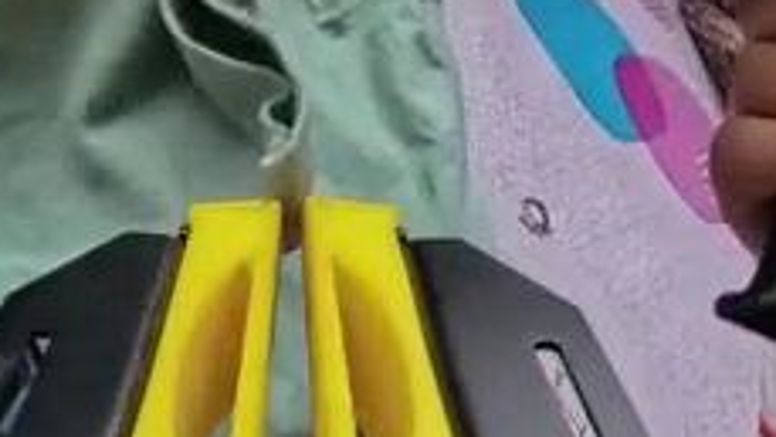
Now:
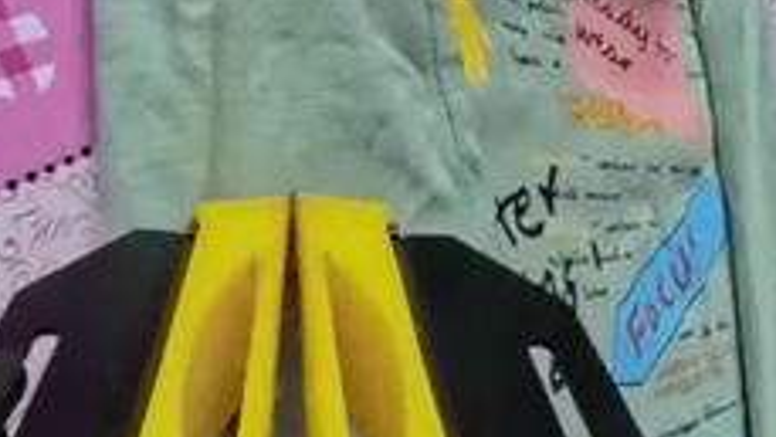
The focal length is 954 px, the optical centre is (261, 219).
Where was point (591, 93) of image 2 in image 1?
out of view
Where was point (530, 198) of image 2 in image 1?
out of view
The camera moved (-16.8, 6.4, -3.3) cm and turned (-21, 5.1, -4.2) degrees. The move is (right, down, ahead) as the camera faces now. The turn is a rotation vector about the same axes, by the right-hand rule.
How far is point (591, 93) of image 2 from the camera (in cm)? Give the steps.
Same point in image 1: out of view, so can't triangulate
Estimated depth ≈ 30.8 cm
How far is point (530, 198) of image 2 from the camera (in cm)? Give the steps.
Same point in image 1: out of view, so can't triangulate
Estimated depth ≈ 27.3 cm
